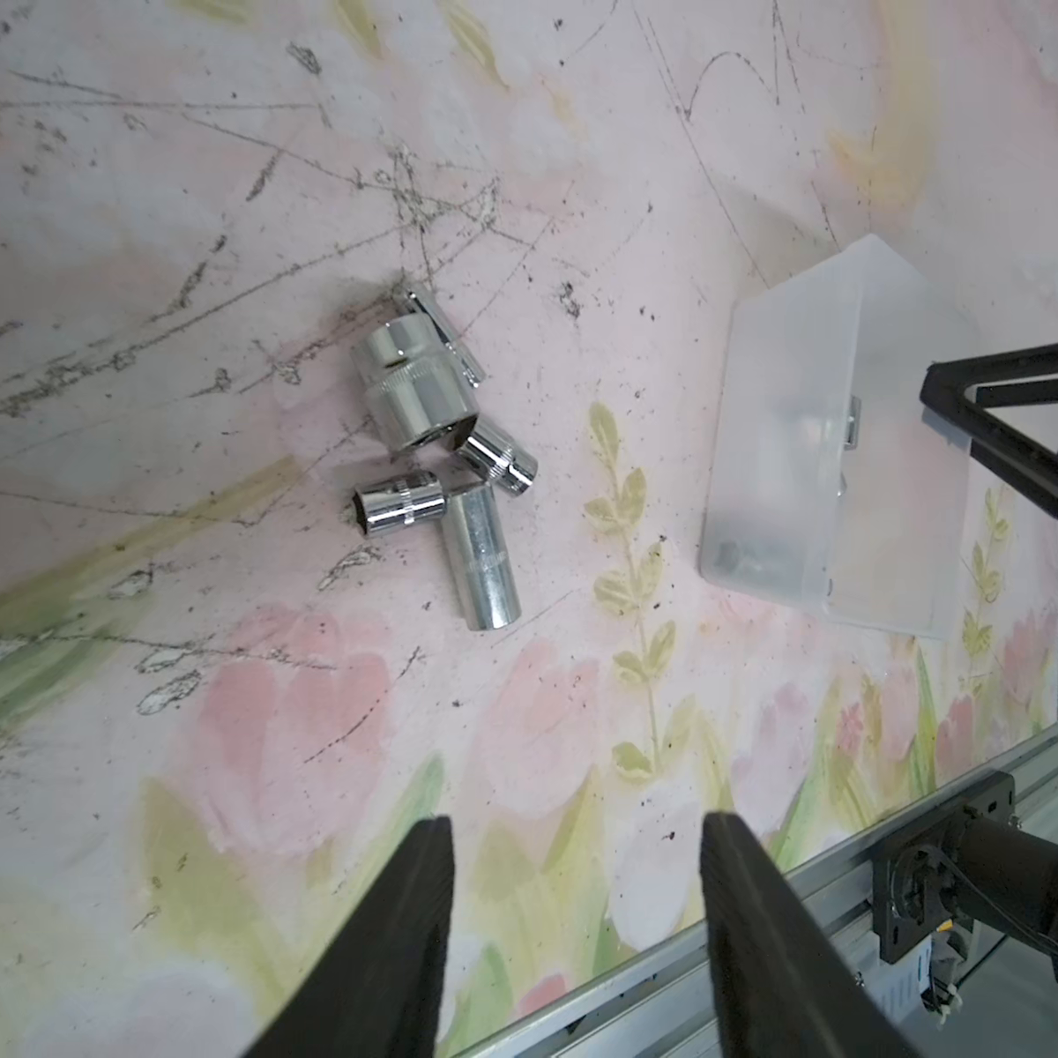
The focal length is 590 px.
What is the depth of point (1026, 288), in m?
0.507
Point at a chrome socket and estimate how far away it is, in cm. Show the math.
Position in the image: (403, 501)
Endpoints: (355, 514), (444, 491)
Span in pixels = √((444 − 355)² + (514 − 491)²) = 92 px
Physical span ≈ 2.8 cm
Depth = focal length × physical span / span in pixels = 590 × 2.8 / 92 = 18.0 cm
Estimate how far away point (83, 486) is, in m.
0.153
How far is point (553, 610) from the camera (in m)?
0.238
